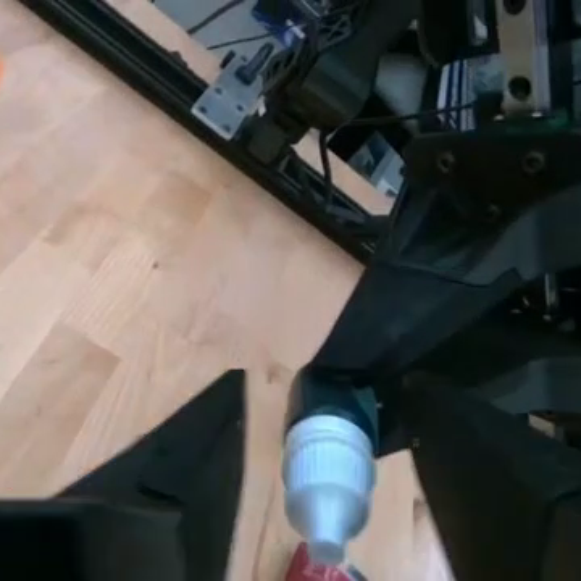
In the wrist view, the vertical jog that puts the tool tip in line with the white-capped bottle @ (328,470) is 0.3 centimetres down.
